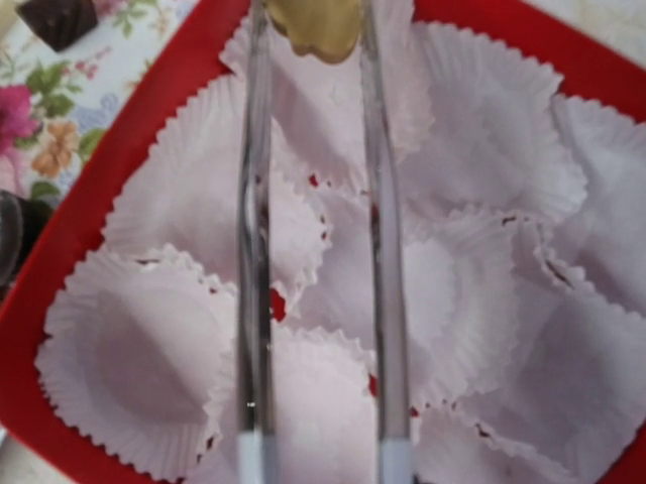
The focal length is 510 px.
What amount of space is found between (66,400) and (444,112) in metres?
0.159

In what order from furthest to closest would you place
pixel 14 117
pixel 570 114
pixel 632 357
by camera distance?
pixel 14 117 > pixel 570 114 > pixel 632 357

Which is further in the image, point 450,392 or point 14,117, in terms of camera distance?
point 14,117

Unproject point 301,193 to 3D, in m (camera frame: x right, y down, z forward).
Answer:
(-0.005, -0.016, 0.166)

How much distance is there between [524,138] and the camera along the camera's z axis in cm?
16.7

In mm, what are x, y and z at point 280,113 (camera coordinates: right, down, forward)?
(-14, -49, 193)

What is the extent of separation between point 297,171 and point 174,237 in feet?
0.168

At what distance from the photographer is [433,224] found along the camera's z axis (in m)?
0.161

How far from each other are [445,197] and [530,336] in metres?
0.057

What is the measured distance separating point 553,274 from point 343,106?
9.7 centimetres

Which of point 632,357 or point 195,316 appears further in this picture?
point 195,316

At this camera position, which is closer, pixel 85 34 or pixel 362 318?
pixel 362 318

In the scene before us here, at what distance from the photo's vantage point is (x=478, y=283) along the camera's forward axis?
16.3cm

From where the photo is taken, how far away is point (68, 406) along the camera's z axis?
15.6 cm

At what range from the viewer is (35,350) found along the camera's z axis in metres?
0.155

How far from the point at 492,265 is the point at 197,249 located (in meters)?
0.102

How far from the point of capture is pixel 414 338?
6.98 inches

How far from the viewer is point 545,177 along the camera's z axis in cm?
16.6

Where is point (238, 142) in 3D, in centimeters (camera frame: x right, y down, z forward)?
(-3.0, -3.8, 19.1)

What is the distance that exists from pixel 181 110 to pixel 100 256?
5.6 centimetres

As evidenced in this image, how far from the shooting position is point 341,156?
0.191m

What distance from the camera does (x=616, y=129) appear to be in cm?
16.0

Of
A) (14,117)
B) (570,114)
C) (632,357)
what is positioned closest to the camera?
(632,357)
